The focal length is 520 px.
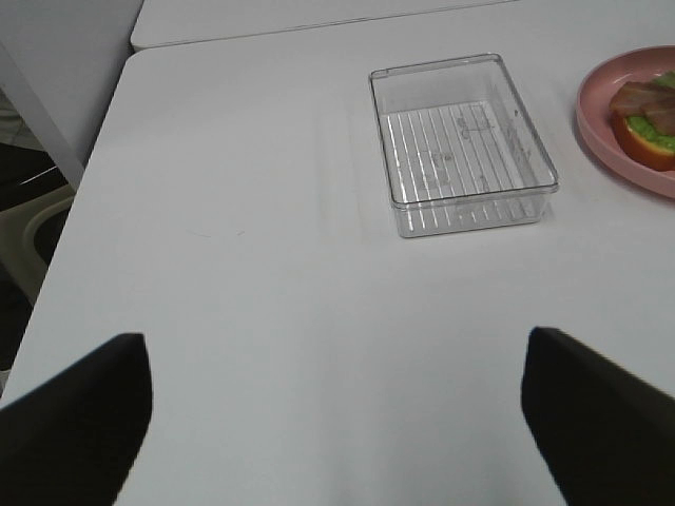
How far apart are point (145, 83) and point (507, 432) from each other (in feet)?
1.834

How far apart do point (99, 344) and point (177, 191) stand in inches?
6.61

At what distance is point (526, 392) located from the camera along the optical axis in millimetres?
120

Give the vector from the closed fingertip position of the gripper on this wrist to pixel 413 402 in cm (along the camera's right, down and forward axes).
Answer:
(5.4, 8.6, 23.6)

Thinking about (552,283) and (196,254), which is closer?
(552,283)

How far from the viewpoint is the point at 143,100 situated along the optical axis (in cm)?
62.4

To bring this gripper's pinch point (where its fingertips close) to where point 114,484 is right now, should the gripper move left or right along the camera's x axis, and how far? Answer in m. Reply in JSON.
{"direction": "left", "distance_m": 0.043}

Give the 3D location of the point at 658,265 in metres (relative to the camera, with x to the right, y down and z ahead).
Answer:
(0.250, 0.027, 0.408)

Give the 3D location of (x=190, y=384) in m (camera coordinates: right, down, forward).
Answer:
(-0.107, 0.113, 0.384)

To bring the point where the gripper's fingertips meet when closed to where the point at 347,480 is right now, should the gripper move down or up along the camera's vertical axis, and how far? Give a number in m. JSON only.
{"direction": "down", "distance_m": 0.126}

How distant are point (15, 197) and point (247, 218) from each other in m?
0.572

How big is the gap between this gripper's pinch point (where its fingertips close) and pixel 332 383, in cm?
26.3

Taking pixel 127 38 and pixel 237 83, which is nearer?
pixel 237 83

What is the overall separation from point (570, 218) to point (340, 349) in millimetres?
227

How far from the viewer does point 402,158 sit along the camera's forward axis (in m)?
0.516

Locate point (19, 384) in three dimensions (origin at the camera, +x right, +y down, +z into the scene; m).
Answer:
(-0.241, 0.118, 0.400)

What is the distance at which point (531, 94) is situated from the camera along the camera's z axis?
1.828 ft

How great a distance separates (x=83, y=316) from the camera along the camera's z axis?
17.08 inches

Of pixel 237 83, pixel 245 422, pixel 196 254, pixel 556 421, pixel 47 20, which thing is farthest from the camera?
pixel 237 83

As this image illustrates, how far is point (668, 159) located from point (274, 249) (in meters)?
0.348

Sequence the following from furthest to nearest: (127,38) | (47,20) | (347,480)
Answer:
(127,38) > (47,20) > (347,480)

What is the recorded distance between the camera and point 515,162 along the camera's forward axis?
1.618ft

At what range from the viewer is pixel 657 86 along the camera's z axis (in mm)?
482

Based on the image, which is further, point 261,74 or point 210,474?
point 261,74

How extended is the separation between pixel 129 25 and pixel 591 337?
26.70 inches

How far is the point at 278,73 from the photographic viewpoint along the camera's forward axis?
63.3cm

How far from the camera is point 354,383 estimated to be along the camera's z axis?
37.1 centimetres
